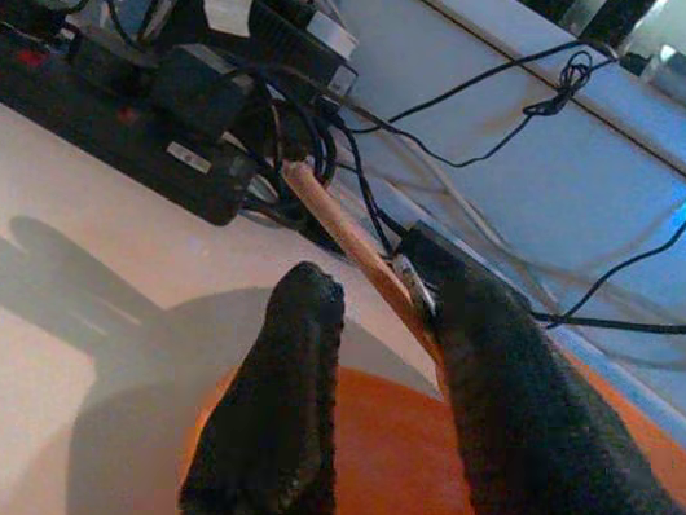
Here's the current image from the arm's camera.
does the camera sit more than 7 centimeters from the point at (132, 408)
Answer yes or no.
Yes
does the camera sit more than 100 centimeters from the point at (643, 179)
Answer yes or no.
No
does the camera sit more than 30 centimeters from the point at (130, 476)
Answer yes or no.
No
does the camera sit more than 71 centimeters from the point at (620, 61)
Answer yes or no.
No
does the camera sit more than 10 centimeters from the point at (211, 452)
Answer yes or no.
No
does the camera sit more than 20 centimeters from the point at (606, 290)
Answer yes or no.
Yes
